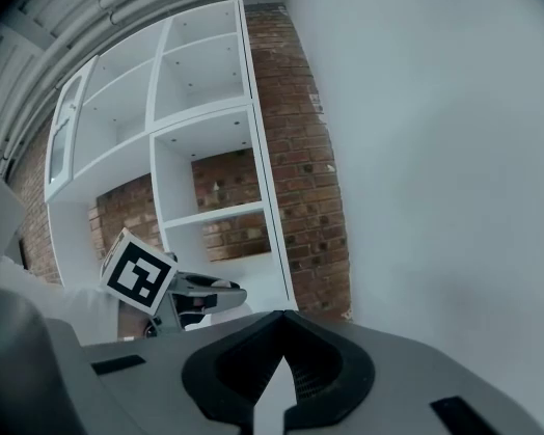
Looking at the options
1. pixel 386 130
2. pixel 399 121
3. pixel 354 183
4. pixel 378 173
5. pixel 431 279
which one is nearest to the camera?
pixel 431 279

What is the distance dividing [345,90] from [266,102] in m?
0.362

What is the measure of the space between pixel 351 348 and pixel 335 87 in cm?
75.8

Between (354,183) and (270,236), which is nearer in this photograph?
(270,236)

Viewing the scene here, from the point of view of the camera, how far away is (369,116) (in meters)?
0.373

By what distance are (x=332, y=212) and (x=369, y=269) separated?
290 millimetres

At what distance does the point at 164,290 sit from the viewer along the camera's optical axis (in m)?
0.143

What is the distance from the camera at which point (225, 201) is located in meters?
0.666

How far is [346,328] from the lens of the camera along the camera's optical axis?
0.064 m

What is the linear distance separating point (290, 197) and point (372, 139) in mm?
386

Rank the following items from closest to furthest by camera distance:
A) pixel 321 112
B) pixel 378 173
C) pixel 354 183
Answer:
1. pixel 378 173
2. pixel 354 183
3. pixel 321 112

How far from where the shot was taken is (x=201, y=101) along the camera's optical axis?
0.588 metres

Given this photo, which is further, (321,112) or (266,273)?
(321,112)

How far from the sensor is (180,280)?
7.58 inches

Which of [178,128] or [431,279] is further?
[178,128]

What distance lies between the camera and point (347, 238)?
0.663 m

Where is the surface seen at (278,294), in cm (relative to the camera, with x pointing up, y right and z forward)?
(-21.2, 1.6, 40.2)

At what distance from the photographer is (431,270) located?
0.237 m

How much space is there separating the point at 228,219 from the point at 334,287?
590mm

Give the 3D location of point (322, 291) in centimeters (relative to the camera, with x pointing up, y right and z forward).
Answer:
(-35.7, 24.0, 68.3)

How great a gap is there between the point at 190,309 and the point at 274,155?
63.9 cm

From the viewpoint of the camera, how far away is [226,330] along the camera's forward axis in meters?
0.070

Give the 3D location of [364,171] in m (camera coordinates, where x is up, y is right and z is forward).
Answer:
(0.158, 0.303, 0.460)
